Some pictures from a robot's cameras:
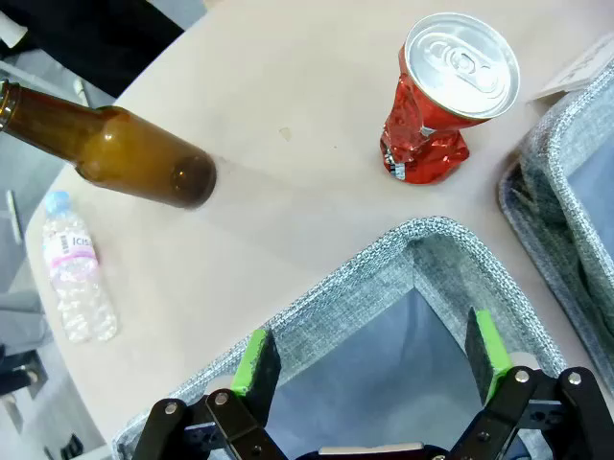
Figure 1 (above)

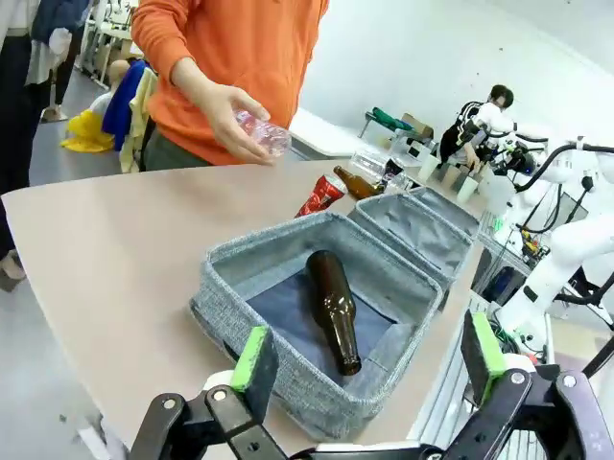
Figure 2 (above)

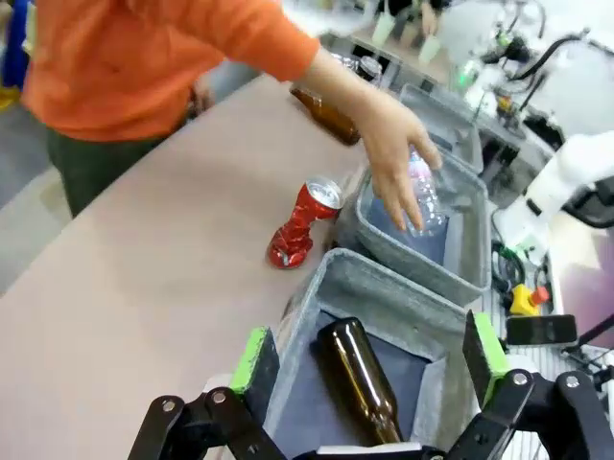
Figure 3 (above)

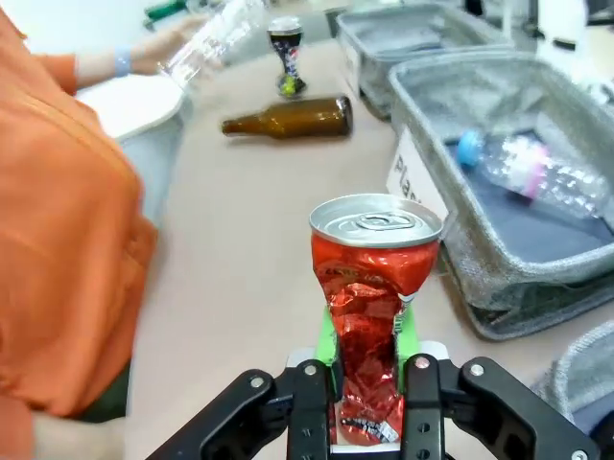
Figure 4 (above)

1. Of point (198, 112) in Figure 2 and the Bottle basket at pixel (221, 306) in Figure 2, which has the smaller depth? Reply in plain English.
The Bottle basket at pixel (221, 306) in Figure 2, I think.
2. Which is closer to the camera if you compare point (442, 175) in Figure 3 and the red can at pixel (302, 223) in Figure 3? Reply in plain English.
The red can at pixel (302, 223) in Figure 3 is nearer.
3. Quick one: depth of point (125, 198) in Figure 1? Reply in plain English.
The camera is 32.0 cm from point (125, 198) in Figure 1.
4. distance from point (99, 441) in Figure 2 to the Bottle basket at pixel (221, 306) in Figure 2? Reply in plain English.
The distance is about 103.4 cm.
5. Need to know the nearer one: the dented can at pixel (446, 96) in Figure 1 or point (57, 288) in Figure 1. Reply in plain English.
Closer: the dented can at pixel (446, 96) in Figure 1
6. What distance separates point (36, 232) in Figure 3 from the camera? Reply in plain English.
119.1 cm from the camera.
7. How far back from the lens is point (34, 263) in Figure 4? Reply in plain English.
Its depth is about 24.1 cm.
